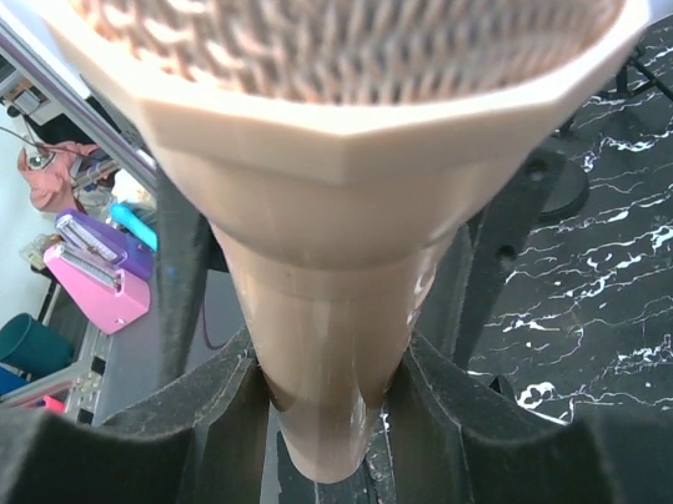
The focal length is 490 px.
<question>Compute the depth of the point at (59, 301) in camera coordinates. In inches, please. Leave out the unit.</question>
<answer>98.8</answer>
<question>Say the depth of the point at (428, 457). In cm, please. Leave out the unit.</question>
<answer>7.7</answer>
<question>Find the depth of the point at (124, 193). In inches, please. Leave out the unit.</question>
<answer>44.3</answer>
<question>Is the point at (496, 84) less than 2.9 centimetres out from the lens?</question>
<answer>no</answer>
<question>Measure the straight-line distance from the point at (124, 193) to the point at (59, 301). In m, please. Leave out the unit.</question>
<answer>1.721</answer>
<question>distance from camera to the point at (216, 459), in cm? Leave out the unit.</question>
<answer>6.5</answer>
